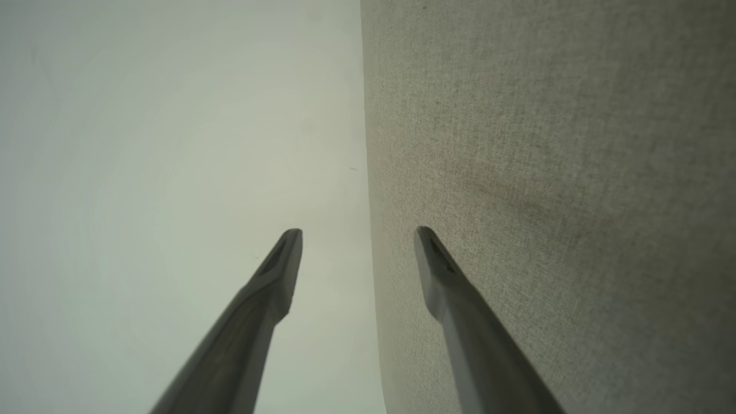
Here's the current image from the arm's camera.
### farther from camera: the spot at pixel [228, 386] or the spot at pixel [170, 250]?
the spot at pixel [170, 250]

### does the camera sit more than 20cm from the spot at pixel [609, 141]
no

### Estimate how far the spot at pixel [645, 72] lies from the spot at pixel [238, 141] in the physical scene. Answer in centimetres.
54.8cm

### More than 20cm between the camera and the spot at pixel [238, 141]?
yes

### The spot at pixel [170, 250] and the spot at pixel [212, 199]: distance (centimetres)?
14.7cm

